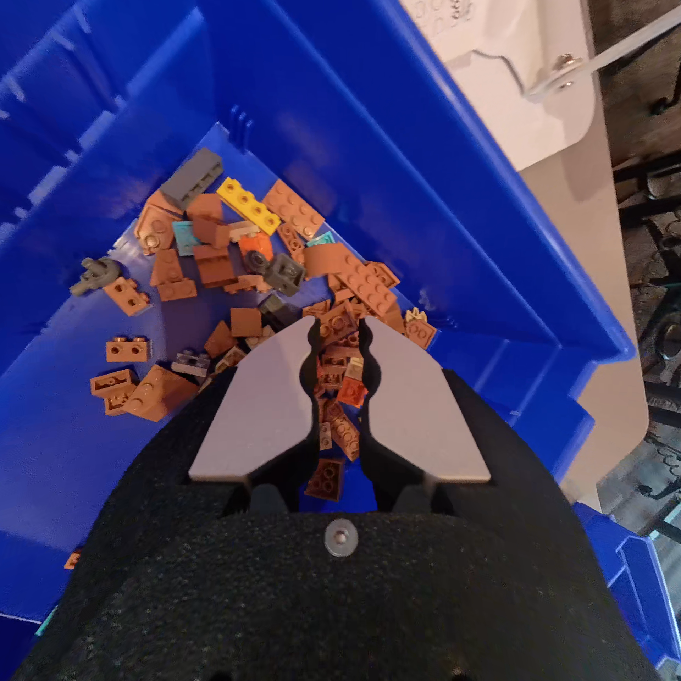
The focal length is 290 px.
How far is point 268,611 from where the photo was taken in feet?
0.136

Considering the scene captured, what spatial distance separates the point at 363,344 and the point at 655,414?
2.436 meters

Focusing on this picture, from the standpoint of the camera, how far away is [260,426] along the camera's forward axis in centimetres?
7.4

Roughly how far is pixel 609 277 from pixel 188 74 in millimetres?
347

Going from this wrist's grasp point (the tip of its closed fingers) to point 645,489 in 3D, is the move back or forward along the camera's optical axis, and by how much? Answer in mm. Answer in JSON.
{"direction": "forward", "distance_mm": 1772}

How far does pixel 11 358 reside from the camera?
0.128 metres

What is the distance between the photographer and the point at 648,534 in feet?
6.605

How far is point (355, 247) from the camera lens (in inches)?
6.77

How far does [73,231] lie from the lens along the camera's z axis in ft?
0.362

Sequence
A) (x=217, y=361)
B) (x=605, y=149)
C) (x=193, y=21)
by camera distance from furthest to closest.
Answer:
(x=605, y=149), (x=217, y=361), (x=193, y=21)

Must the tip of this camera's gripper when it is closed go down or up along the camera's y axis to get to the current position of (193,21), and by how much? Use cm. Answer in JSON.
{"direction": "up", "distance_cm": 9.8}

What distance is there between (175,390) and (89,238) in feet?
0.254

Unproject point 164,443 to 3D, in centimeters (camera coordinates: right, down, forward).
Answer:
(-4.2, 2.5, 6.9)

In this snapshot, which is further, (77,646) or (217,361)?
(217,361)

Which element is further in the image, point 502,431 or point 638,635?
point 638,635

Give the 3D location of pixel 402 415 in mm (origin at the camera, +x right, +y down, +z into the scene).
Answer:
(17, 20, 78)

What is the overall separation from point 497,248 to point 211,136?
0.147m

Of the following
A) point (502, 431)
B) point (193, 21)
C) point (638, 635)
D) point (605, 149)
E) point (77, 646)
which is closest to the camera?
point (77, 646)

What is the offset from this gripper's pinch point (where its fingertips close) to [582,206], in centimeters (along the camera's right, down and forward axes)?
(20.5, -10.4, 9.8)

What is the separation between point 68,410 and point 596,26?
2.228 meters

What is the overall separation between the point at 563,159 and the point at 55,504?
401mm

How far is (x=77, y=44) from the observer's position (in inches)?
2.85

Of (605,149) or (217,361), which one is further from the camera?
(605,149)

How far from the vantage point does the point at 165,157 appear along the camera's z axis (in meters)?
0.128

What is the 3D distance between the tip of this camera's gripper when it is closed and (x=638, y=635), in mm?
514

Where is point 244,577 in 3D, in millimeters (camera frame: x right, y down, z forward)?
(-15, 37, 45)

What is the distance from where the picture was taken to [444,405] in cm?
8.1
